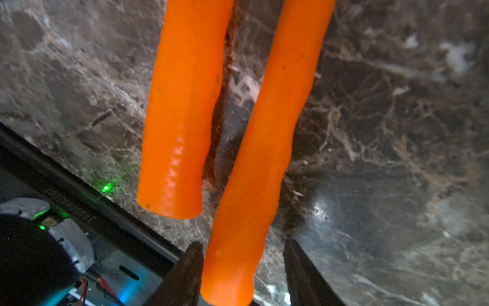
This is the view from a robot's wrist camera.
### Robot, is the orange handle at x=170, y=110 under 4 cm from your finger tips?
No

